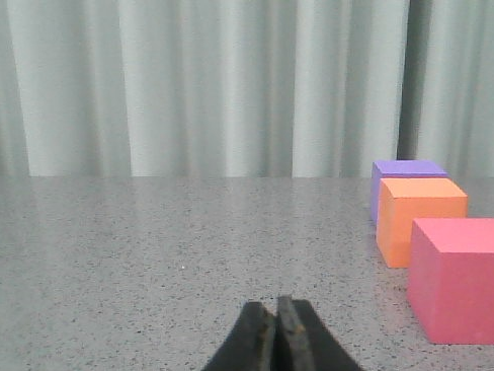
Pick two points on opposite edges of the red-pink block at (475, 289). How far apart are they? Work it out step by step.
Physical span ≈ 8.4 cm
Edge pixels: (474, 344), (478, 218)
Span in the image = √((478 − 474)² + (344 − 218)²) = 126 px
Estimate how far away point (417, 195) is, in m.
0.397
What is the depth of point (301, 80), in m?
0.677
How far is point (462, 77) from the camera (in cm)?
69.1
